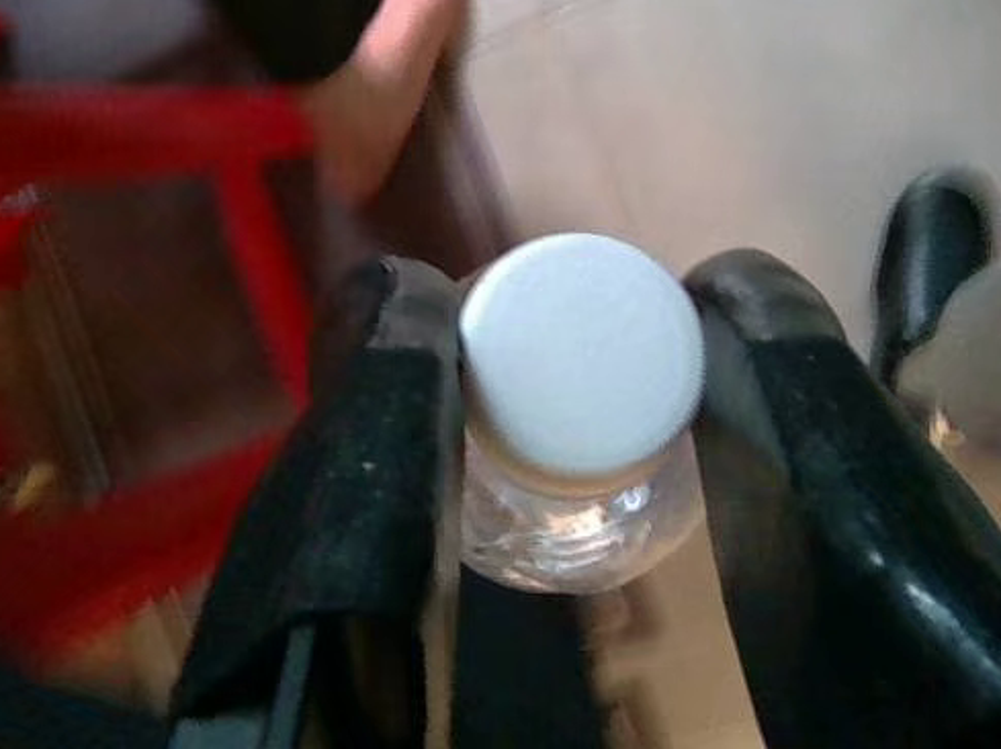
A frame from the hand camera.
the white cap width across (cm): 2.5
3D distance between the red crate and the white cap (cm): 85.4
